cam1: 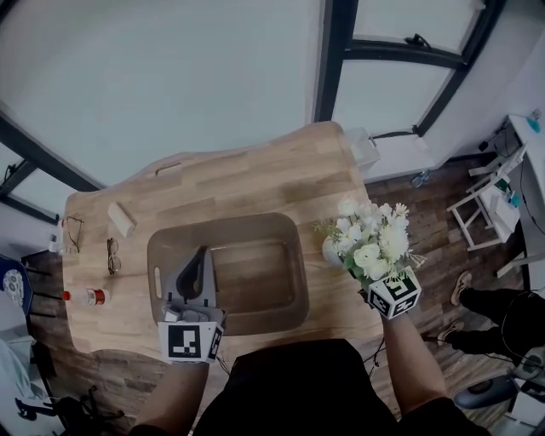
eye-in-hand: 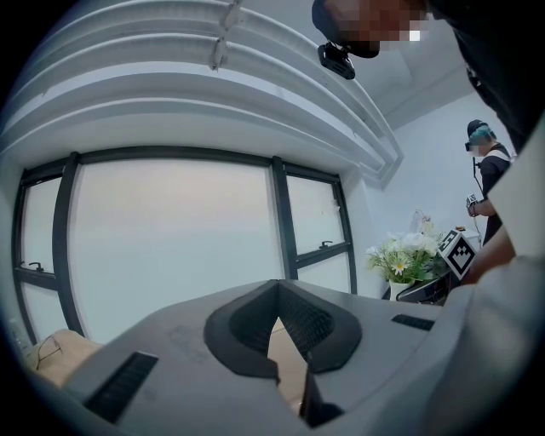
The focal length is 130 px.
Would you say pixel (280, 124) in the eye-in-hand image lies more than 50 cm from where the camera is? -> yes
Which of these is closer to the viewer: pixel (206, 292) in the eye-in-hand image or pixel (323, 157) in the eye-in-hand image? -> pixel (206, 292) in the eye-in-hand image
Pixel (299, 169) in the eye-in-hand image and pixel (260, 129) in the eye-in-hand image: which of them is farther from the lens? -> pixel (299, 169) in the eye-in-hand image
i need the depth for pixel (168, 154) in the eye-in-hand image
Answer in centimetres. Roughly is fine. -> about 65 cm
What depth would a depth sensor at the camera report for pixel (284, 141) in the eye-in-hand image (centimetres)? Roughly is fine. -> about 85 cm
